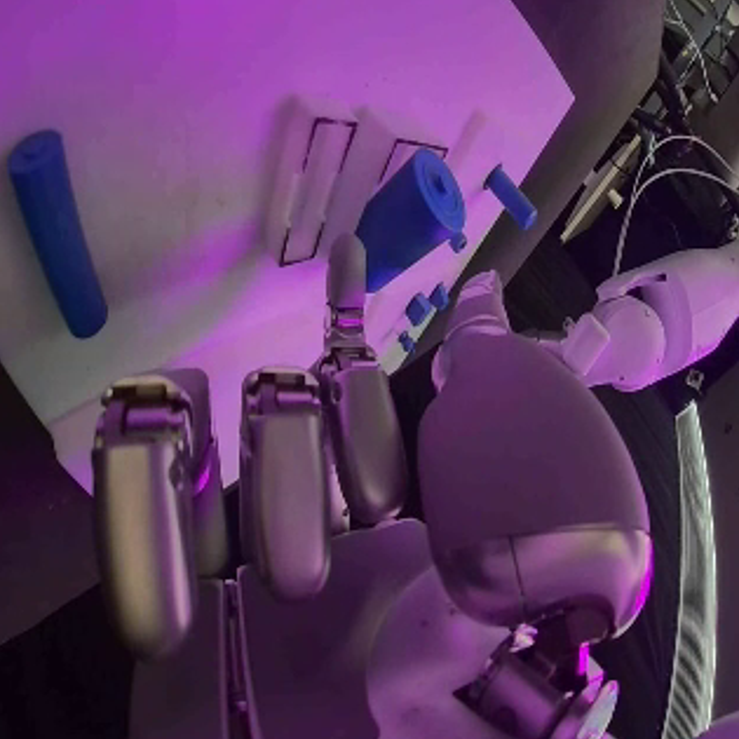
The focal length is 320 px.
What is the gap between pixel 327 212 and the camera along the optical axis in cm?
12.1

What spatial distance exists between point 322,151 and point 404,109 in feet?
0.163

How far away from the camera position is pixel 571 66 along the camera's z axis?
0.174 m

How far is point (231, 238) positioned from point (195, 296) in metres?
0.025

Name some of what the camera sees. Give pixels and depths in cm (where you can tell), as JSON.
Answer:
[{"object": "blue cylinder", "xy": [57, 233]}, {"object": "board", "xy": [292, 15], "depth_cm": 6.6}]

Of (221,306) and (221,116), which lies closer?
(221,116)

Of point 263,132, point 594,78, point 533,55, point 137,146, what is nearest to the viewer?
point 137,146

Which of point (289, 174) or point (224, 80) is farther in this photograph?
point (289, 174)

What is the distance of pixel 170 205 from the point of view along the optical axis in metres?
0.084

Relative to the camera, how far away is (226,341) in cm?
15.0

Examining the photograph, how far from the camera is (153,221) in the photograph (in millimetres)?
84

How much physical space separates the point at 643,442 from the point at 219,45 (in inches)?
90.50

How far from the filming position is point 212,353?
0.148 metres

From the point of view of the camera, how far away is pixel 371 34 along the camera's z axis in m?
0.084

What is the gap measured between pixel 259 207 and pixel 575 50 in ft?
0.841

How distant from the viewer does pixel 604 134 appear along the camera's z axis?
367 mm

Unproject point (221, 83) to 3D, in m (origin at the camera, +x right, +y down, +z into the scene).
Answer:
(-0.043, -0.063, 0.069)

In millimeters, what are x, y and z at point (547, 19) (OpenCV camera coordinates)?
(103, -166, 121)
